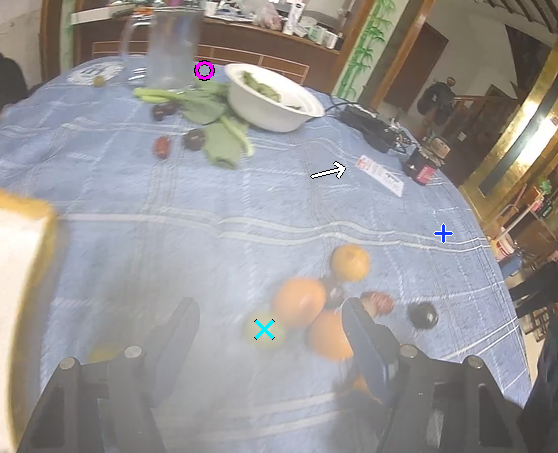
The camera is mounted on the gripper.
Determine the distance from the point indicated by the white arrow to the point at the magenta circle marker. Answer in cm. 34.6
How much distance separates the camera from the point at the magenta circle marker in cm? 41.4
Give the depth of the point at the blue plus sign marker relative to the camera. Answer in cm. 32.8
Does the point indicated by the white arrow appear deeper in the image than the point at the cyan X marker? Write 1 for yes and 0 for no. 1
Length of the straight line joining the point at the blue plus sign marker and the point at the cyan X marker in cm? 33.0
